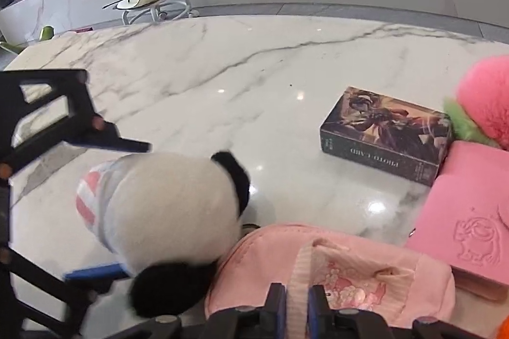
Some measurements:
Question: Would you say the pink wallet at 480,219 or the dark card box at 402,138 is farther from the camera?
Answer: The dark card box.

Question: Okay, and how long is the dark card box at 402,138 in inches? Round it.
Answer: Approx. 4 in.

